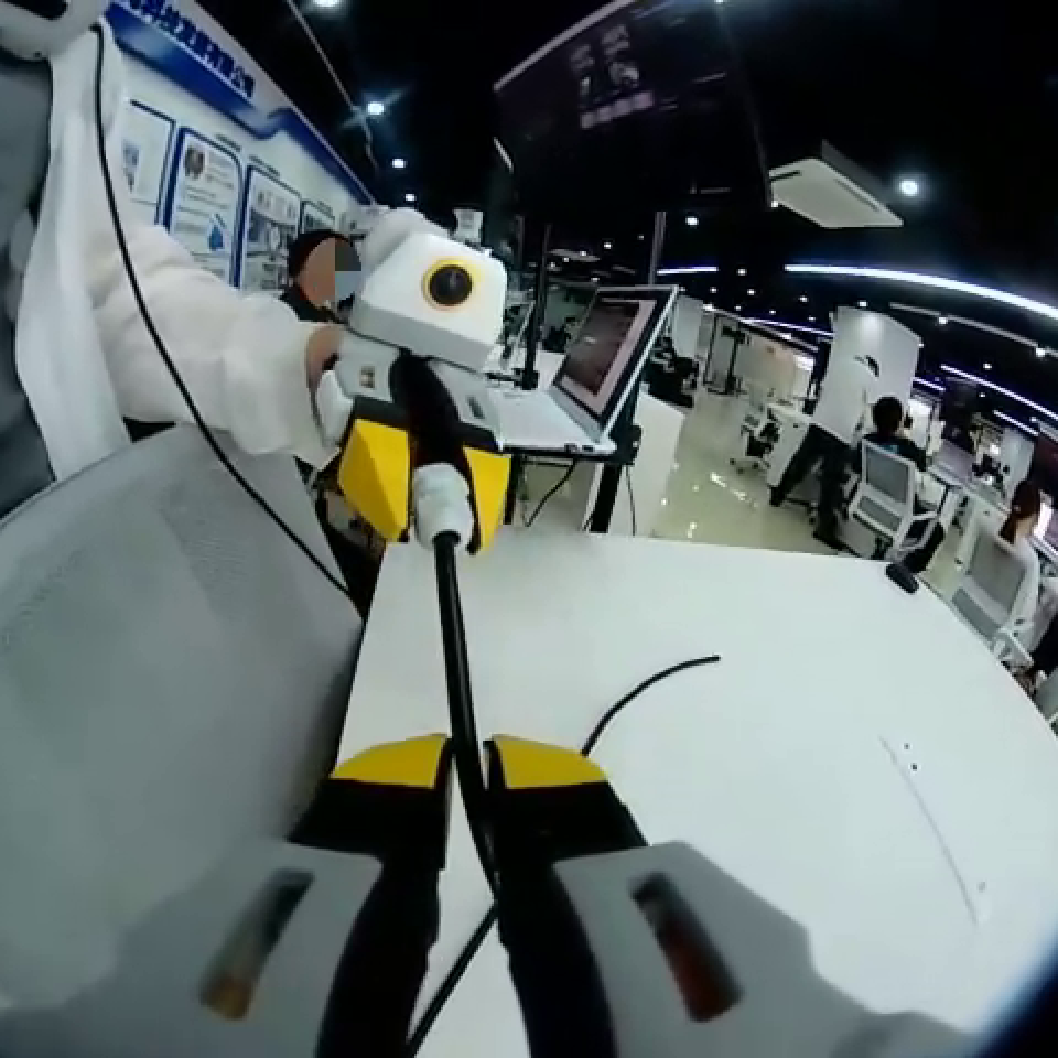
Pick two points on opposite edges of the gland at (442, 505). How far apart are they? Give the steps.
Real span ≈ 1.9 cm
Endpoints: (413, 505), (470, 505)
Span in the image = 470 - 413 = 57 px
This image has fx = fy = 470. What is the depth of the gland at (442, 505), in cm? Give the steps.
Depth = focal length × real span / span in the image = 470 × 1.9 / 57 = 15.7 cm
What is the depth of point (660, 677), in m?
0.427
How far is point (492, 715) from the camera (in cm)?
37.0
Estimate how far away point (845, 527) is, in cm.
258.2
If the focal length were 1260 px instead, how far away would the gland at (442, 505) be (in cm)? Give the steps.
Depth = focal length × real span / span in the image = 1260 × 1.9 / 57 = 42.0 cm
